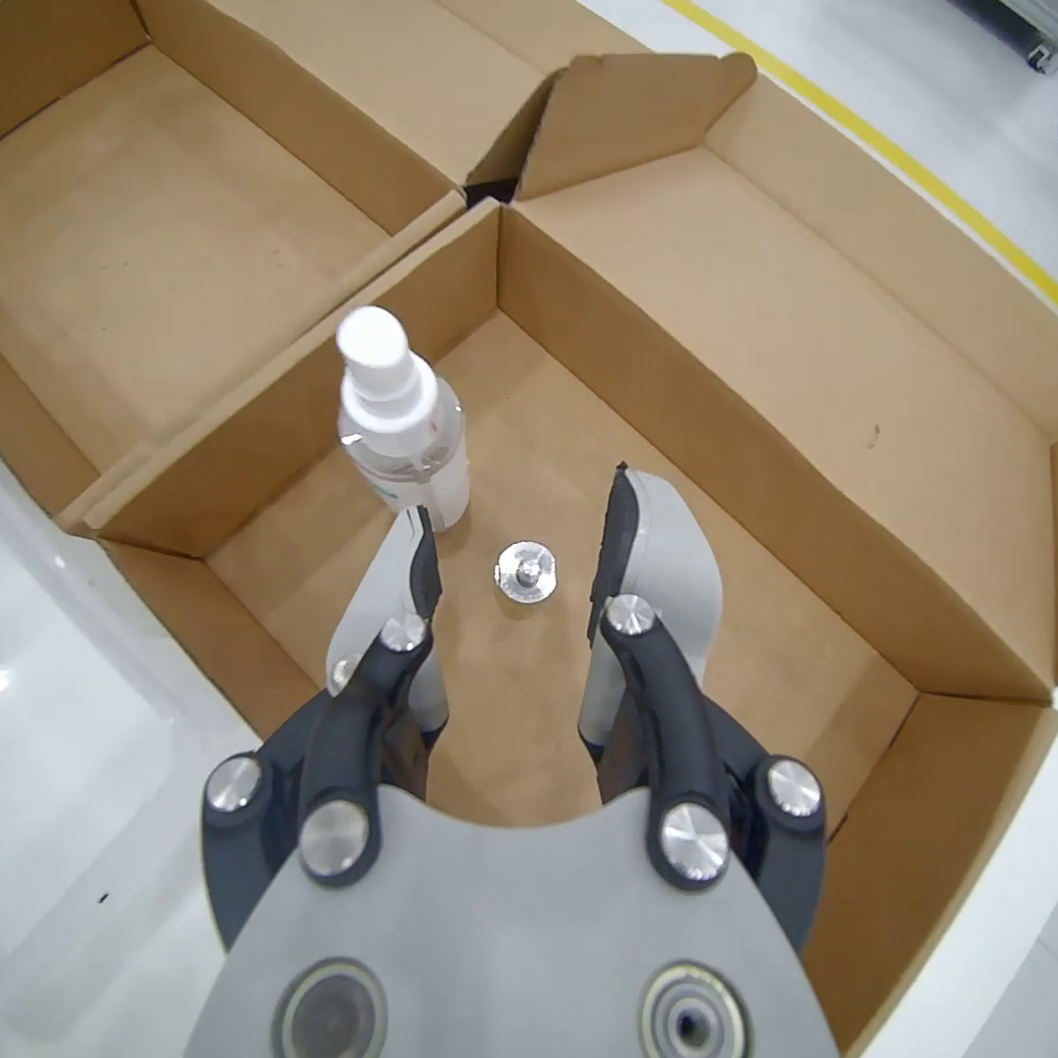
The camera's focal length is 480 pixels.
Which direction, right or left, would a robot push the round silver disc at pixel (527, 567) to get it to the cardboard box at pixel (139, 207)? left
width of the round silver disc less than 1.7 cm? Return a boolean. false
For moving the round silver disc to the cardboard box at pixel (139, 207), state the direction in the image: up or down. up
